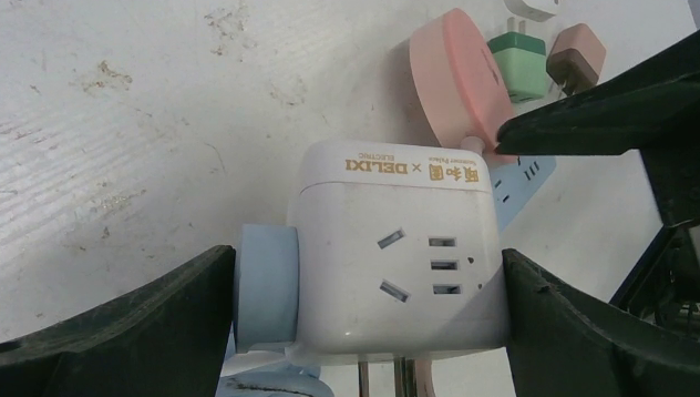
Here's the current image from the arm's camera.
farther object (the spot at pixel x=433, y=285 | the spot at pixel x=279, y=113) - the spot at pixel x=279, y=113
nearer of the spot at pixel x=474, y=379 and the spot at pixel x=492, y=286 - the spot at pixel x=492, y=286
the spot at pixel x=474, y=306 ↔ the spot at pixel x=279, y=113 distance - 18.9 centimetres
the spot at pixel x=167, y=244 camera depth - 24.7 centimetres
the spot at pixel x=474, y=306 depth value - 12.1 centimetres
depth reading for the spot at pixel x=460, y=324 - 11.9 centimetres
